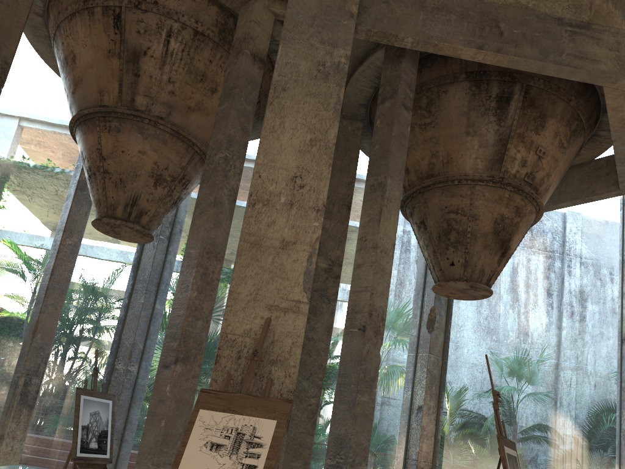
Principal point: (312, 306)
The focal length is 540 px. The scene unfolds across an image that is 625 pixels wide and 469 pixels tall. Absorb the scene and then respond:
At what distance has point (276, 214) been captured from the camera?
14.0 ft

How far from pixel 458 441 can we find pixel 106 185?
43.1 meters

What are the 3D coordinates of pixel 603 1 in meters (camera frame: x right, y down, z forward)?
(3.49, -3.66, 6.43)

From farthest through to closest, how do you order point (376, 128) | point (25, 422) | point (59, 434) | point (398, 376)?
1. point (398, 376)
2. point (59, 434)
3. point (25, 422)
4. point (376, 128)

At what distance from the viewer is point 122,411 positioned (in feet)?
30.1

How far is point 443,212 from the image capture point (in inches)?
281

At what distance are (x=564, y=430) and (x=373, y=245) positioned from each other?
48092 millimetres

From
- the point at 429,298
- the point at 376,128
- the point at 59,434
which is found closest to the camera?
the point at 376,128

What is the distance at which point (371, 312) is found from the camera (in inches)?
222

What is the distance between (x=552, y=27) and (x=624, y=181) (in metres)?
2.94

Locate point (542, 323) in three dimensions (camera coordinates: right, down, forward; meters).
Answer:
(21.22, 1.50, 49.53)

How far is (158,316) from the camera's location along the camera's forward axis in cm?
3437

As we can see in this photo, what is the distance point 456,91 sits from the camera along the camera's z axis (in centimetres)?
680

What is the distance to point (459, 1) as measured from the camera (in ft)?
19.7

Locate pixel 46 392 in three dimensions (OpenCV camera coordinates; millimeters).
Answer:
(-17254, 5533, 34817)

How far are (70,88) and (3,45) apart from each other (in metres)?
0.97

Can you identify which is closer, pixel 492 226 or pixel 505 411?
pixel 492 226

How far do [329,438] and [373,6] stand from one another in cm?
468

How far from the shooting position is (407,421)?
3888 cm

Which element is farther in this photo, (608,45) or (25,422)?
(25,422)

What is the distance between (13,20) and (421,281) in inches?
1445

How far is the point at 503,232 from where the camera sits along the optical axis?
706 centimetres
